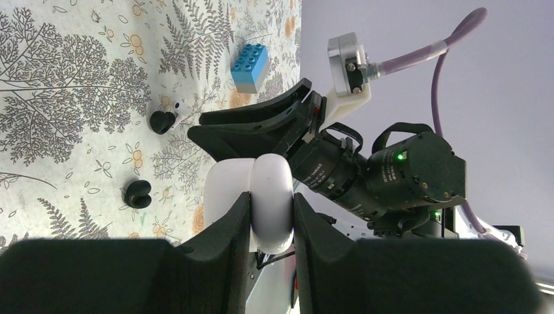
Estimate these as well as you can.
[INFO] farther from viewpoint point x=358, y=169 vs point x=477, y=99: Point x=477, y=99.
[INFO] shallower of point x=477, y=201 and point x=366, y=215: Point x=366, y=215.
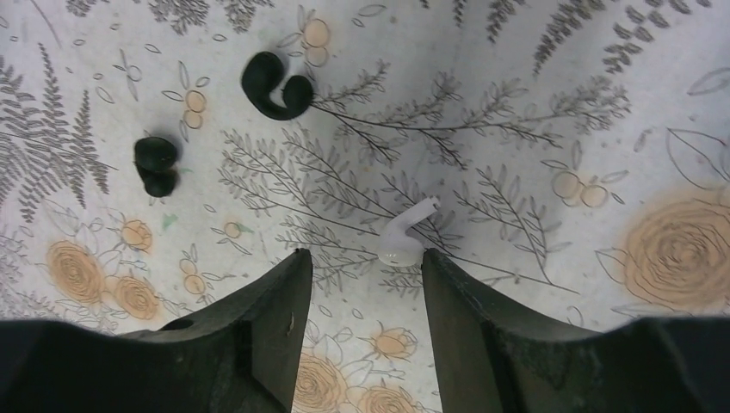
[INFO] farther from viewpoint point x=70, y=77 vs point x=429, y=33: Point x=70, y=77.
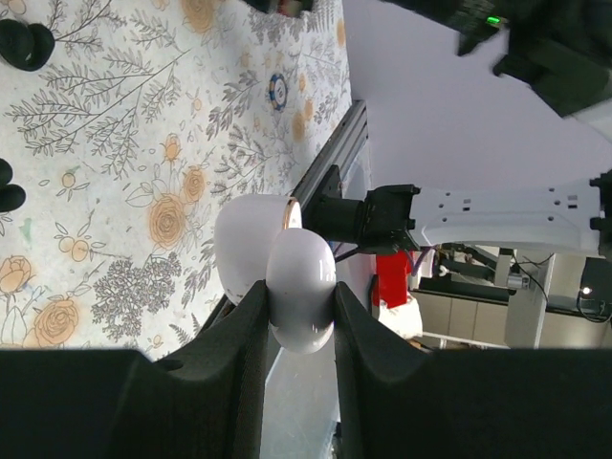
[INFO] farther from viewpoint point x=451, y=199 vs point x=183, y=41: Point x=451, y=199.
